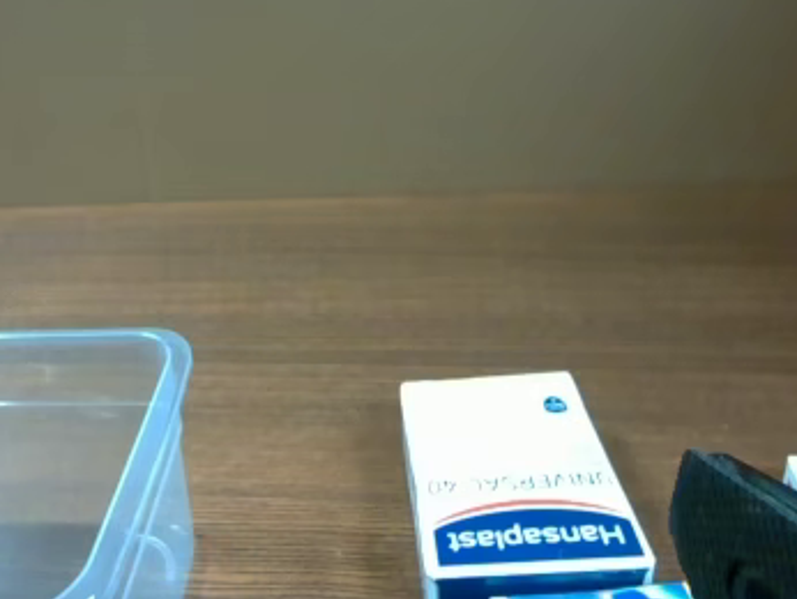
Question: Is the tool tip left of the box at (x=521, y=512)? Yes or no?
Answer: Yes.

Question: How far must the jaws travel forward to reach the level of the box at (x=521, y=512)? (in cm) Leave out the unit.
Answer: 13.6

